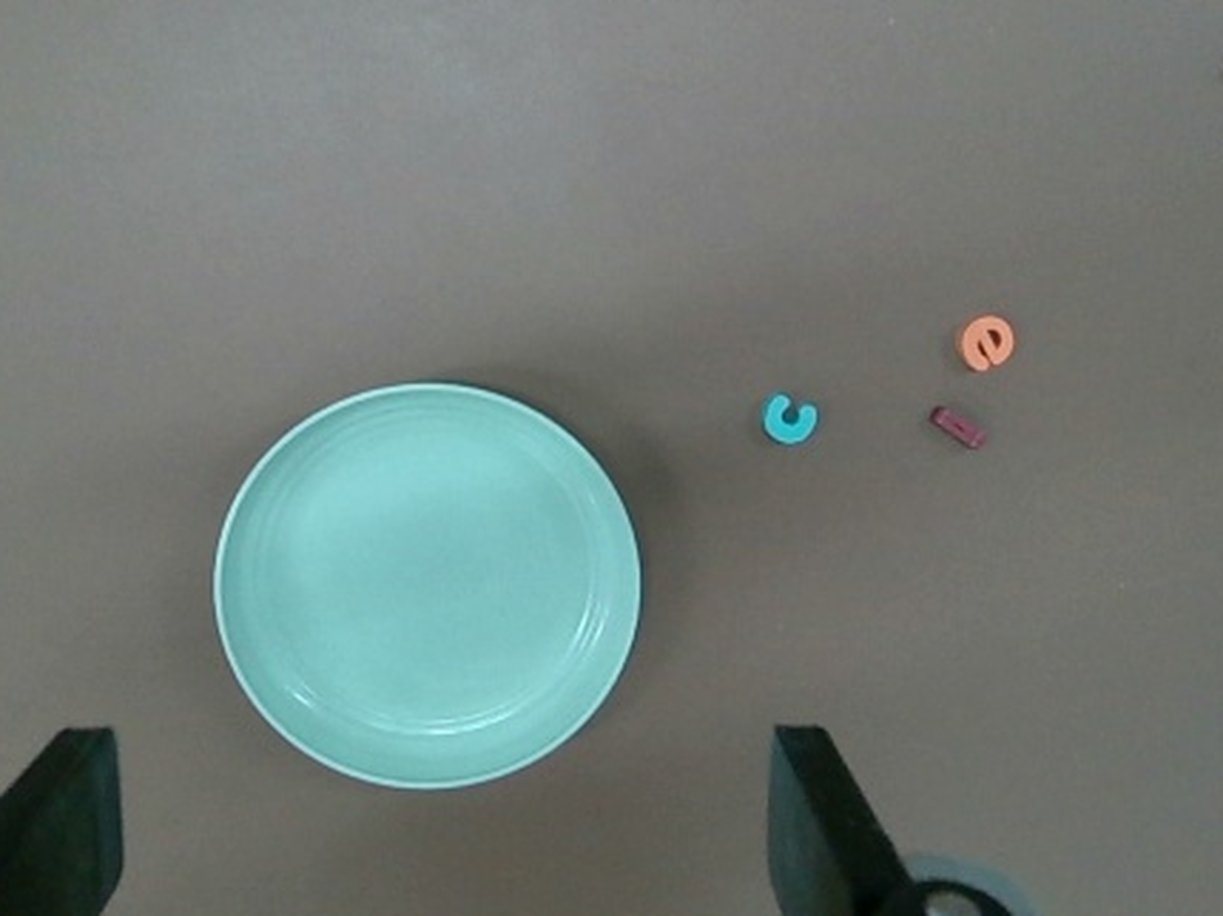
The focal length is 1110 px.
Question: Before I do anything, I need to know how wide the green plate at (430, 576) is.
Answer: about 196 millimetres

